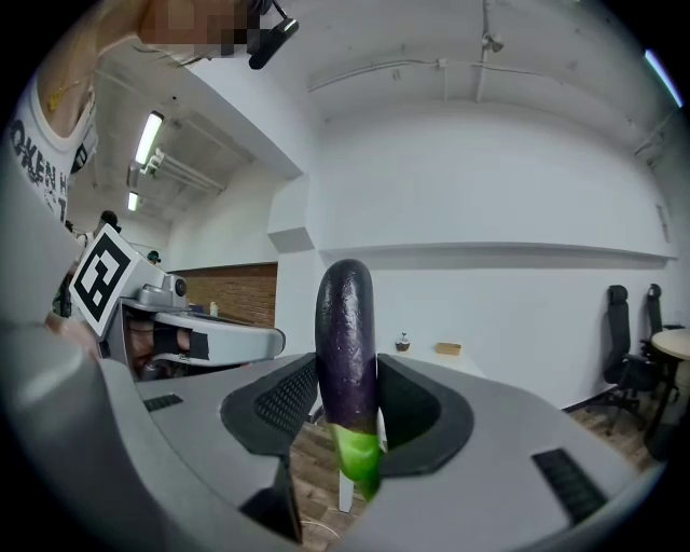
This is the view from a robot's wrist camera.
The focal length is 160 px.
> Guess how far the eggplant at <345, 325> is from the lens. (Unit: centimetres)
10.2 cm
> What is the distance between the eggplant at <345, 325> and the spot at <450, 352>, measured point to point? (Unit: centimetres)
118.1 cm
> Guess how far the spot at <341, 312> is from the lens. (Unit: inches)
4.2 in
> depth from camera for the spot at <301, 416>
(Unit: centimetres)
8.1 cm
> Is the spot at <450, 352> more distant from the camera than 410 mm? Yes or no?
yes
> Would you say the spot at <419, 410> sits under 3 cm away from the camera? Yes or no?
no
